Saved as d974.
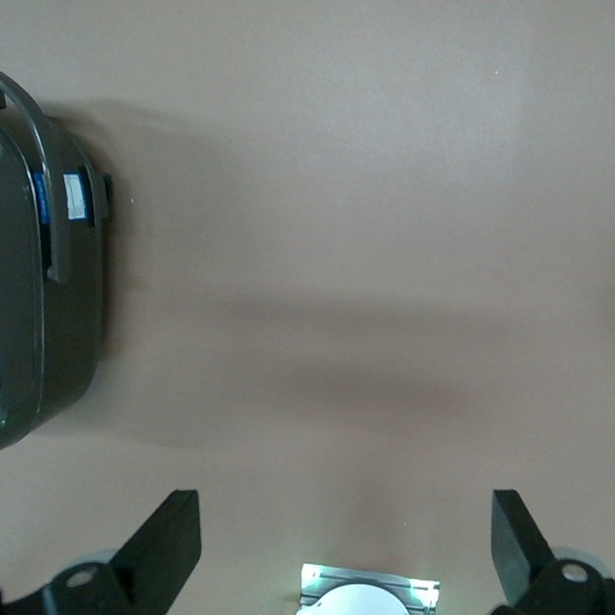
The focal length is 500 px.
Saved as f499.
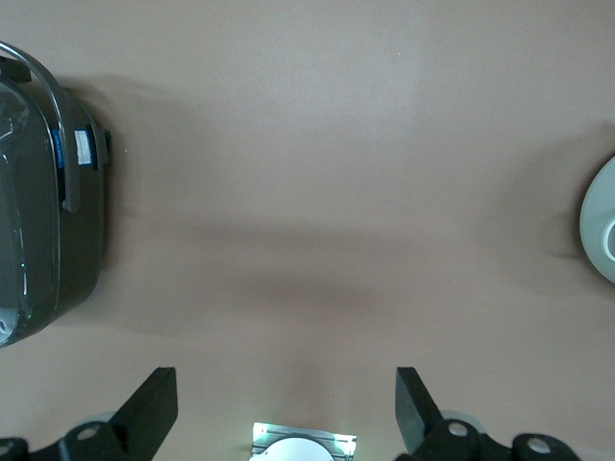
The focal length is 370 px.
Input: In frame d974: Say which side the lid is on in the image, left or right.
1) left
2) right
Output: 1)
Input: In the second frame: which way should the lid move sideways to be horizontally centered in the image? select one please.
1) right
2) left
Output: 1)
